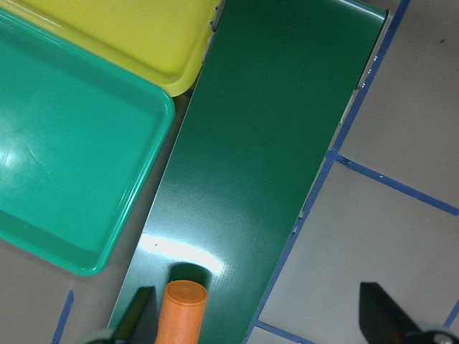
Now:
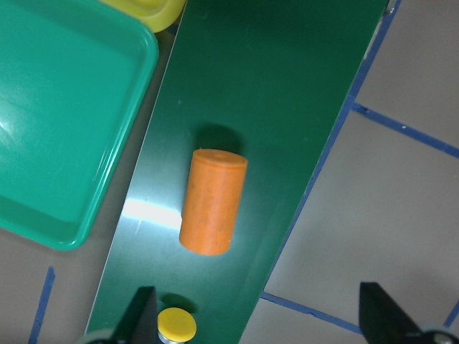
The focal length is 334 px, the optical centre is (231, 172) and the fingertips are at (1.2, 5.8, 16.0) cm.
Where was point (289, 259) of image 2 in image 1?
[281, 290]
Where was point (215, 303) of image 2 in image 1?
[213, 324]
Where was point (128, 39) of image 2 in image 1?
[150, 101]
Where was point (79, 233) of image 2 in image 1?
[99, 261]
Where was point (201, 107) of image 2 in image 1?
[209, 158]
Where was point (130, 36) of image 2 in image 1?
[152, 99]
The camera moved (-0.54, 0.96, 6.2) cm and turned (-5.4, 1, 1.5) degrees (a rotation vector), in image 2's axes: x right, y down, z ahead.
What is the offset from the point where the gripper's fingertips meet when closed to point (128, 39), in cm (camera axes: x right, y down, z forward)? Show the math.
In image 1: (150, 101)
Lens distortion: small
Corrected for the turn = (150, 101) rotated by (5.4, -1, -1.5) degrees = (139, 69)
Parallax in y = 69 - 39 = 30 px
Pixels from centre = 69 - 172 = -103 px
Depth = (focal length · move down - pixels from centre · move ahead) / parallax = (334 · 0.96 - (-103) · 6.2) / 30 = (320.64 - (-638.6)) / 30 = 959.24 / 30 = 32.0 cm
Right of the camera = (x - centre x) · depth / focal length = (128 - 231) · 32.0 / 334 = -9.9 cm
Down from the camera = (y - centre y) · depth / focal length = (39 - 172) · 32.0 / 334 = -12.7 cm
Offset = (right, down, depth) - fingertips = (-9.9, -12.7, 32.0) - (1.2, 5.8, 16.0) = (-11.1, -18.5, 16.0) cm
Between the fingers? no
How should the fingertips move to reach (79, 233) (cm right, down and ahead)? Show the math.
In image 1: (99, 261)
Lens distortion: small
Corrected for the turn = (99, 261) rotated by (5.4, -1, -1.5) degrees = (97, 232)
Parallax in x = 97 - 79 = 18 px
Pixels from centre = 97 - 231 = -134 px
Depth = (focal length · move right - pixels from centre · move ahead) / parallax = (334 · (-0.54) - (-134) · 6.2) / 18 = (-180.36 - (-830.8)) / 18 = 650.44 / 18 = 36.1 cm
Right of the camera = (x - centre x) · depth / focal length = (79 - 231) · 36.1 / 334 = -16.4 cm
Down from the camera = (y - centre y) · depth / focal length = (233 - 172) · 36.1 / 334 = 6.6 cm
Offset = (right, down, depth) - fingertips = (-16.4, 6.6, 36.1) - (1.2, 5.8, 16.0) = (-17.6, 0.8, 20.1) cm
Between the fingers? no
